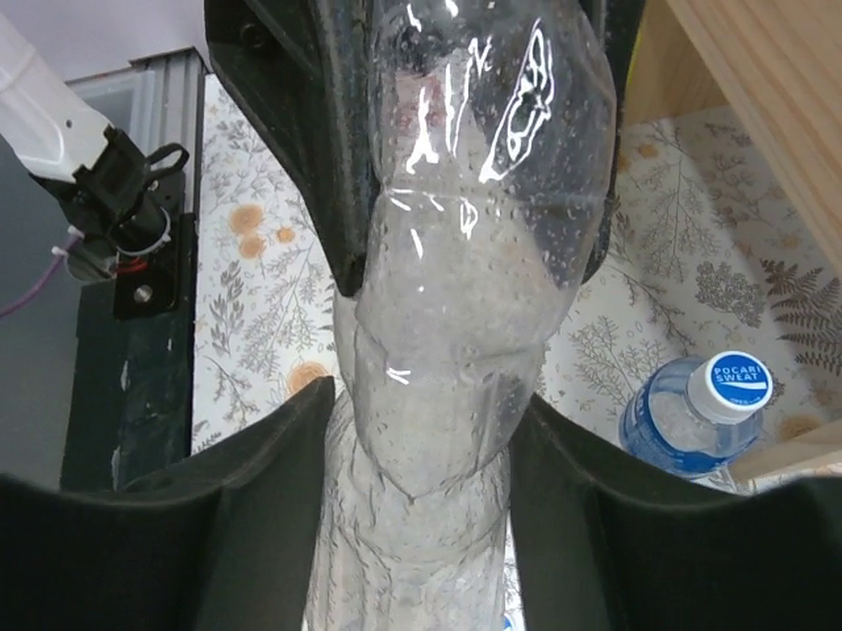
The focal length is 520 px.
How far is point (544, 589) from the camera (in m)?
0.087
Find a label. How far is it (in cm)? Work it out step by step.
Position in the image: (738, 375)
Endpoints: (711, 379), (768, 379)
Apparent size = 768 − 711 = 57 px
Real size ≈ 2.5 cm
Distance from the camera = focal length × real size / apparent size = 520 × 2.5 / 57 = 22.8 cm
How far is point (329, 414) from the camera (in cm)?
12.7
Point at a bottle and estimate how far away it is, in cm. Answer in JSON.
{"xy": [693, 417], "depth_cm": 26.0}
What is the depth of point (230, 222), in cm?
58.1
